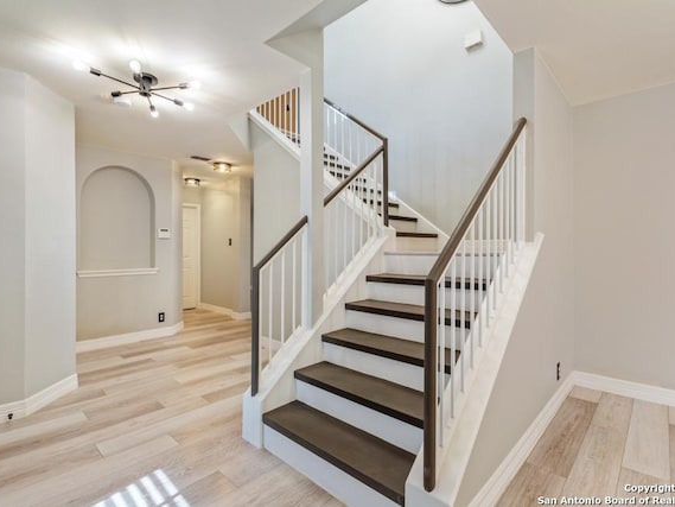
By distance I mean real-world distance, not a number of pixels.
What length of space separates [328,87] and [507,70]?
2525 mm

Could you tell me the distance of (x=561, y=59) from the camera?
243cm

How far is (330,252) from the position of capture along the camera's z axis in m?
3.32

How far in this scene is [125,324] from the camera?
14.6ft

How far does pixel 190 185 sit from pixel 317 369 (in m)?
5.18

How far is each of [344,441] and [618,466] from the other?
59.5 inches

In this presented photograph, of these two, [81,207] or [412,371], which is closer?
[412,371]

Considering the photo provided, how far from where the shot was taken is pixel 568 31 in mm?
2109

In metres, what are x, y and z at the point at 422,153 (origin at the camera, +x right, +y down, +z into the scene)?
(0.97, -1.14, 4.11)

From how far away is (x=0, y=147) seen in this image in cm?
244

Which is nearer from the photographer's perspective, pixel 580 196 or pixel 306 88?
pixel 306 88

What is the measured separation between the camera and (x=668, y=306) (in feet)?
9.31

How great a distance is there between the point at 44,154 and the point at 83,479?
7.73ft

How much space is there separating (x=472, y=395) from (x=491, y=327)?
40cm

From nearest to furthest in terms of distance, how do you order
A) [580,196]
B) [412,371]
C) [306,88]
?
1. [412,371]
2. [306,88]
3. [580,196]

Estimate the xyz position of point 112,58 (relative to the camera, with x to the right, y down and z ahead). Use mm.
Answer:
(-1527, -1316, 2360)

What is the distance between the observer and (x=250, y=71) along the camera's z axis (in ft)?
8.53

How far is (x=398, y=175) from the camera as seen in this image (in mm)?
4332

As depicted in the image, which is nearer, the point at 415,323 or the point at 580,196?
the point at 415,323

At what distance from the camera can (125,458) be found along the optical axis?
204 cm

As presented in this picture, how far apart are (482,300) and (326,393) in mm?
1067

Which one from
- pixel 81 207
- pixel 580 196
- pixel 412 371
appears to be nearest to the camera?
pixel 412 371

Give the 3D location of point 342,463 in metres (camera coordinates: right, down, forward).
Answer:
(0.02, 1.01, 1.71)
